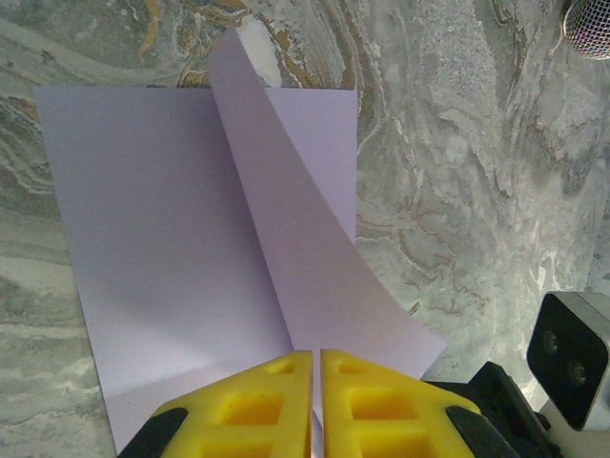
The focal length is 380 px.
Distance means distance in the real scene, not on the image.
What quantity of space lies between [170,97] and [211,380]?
8.5cm

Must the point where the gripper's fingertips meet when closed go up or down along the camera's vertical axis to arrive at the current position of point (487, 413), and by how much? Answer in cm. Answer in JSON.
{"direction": "down", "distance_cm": 4.9}

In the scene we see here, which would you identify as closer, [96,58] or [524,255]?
[96,58]

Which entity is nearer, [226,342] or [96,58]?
[96,58]

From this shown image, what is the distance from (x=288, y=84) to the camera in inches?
4.70

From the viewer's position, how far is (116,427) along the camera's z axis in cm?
10.3

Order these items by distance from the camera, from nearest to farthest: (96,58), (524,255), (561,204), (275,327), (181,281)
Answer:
(96,58) < (181,281) < (275,327) < (524,255) < (561,204)

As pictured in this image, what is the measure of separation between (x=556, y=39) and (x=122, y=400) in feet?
1.115

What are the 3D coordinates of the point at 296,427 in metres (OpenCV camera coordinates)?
(-0.002, 0.031, 0.058)

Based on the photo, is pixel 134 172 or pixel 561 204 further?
pixel 561 204

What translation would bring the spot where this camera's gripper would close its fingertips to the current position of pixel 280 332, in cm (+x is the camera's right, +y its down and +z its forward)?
(-1.2, 0.1, 4.0)

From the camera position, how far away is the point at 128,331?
0.325 feet

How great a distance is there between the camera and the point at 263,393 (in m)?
0.070

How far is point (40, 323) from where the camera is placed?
86 millimetres

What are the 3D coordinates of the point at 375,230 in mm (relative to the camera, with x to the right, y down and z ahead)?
(29, 0, 166)

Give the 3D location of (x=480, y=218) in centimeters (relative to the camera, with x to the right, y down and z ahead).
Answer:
(11.0, -0.7, 23.9)

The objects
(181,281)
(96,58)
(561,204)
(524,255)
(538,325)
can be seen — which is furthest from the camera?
(561,204)

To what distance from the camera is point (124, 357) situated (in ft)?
0.328

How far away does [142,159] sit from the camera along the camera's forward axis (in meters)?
0.093

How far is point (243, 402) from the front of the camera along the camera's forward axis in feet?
0.232

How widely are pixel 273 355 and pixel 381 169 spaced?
3.44 inches

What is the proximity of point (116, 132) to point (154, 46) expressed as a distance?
0.92 inches

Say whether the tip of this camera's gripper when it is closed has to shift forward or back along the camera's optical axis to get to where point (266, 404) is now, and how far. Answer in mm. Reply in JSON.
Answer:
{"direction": "back", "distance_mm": 22}

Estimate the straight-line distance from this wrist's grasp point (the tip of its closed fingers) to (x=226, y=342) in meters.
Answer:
0.039

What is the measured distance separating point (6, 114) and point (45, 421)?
0.236ft

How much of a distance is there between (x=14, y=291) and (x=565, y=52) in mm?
367

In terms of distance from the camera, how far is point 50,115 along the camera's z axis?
0.079m
